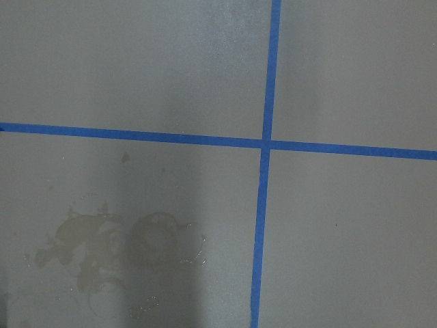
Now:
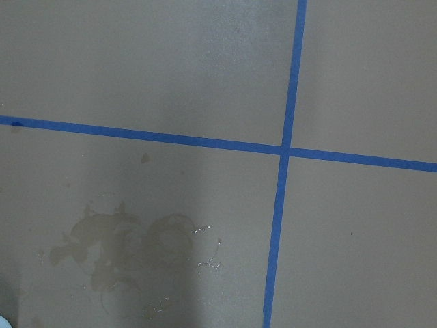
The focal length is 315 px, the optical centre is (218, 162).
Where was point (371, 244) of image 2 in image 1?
[357, 234]
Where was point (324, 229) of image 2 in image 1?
[309, 221]
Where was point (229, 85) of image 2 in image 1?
[207, 80]
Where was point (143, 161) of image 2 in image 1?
[123, 161]
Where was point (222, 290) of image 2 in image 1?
[209, 287]
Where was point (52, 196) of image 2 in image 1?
[36, 199]
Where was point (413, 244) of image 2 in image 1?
[400, 233]
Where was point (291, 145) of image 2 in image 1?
[272, 138]
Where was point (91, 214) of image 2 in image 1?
[74, 215]
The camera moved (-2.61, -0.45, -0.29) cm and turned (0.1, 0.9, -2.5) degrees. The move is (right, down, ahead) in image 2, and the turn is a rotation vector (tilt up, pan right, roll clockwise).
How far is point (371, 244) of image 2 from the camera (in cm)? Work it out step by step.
Same point in image 1: (357, 234)
Lens distortion: small
Without the rotation = (357, 234) rotated by (-0.1, -0.9, 2.5) degrees = (348, 240)
Disparity in x = 348 - 371 = -23 px
Pixels from centre = 348 - 218 = 130 px
Depth = (focal length * move right - pixels from centre * move ahead) / disparity = (315 * (-2.61) - 130 * (-0.29)) / (-23) = (-822.15 - (-37.7)) / (-23) = -784.45 / (-23) = 34.1 cm
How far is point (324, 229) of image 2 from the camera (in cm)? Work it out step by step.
Same point in image 1: (309, 221)
Lens distortion: small
Without the rotation = (309, 221) rotated by (-0.1, -0.9, 2.5) degrees = (301, 225)
Disparity in x = 301 - 324 = -23 px
Pixels from centre = 301 - 218 = 83 px
Depth = (focal length * move right - pixels from centre * move ahead) / disparity = (315 * (-2.61) - 83 * (-0.29)) / (-23) = (-822.15 - (-24.07)) / (-23) = -798.08 / (-23) = 34.7 cm
